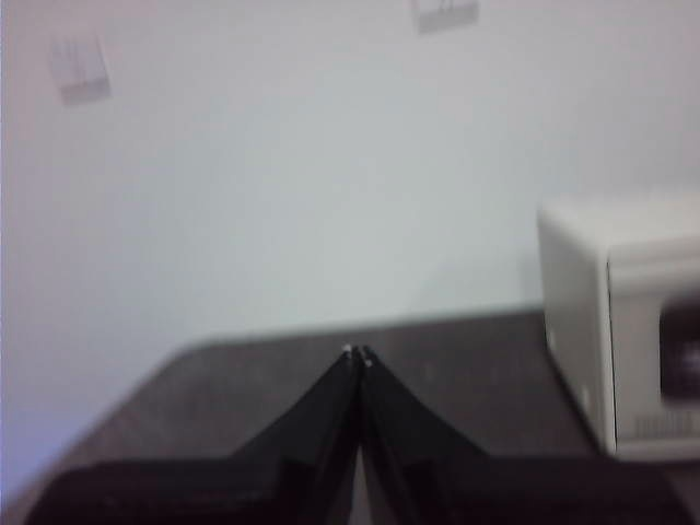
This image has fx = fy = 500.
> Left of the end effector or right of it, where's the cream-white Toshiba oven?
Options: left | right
right
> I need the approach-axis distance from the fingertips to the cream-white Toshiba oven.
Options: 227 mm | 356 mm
227 mm
